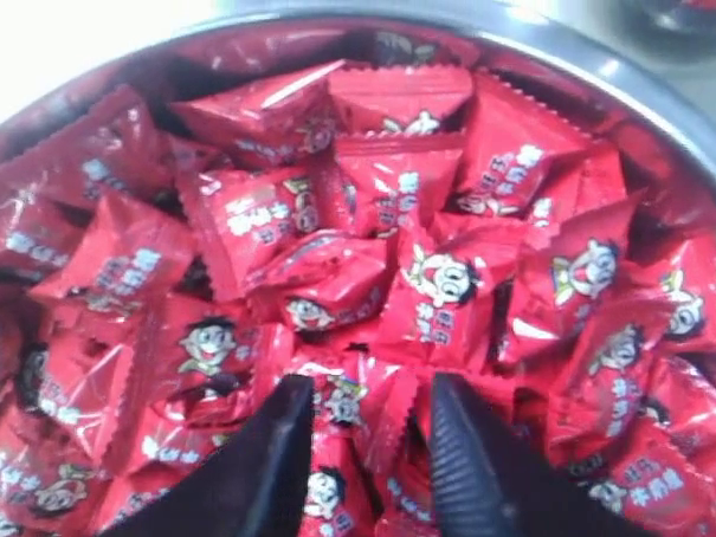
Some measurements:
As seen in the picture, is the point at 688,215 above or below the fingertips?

above

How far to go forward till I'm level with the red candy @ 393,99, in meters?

0.025m

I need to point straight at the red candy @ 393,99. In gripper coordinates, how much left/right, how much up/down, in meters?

right by 0.004m; up by 0.060m

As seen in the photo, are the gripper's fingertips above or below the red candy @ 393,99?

below

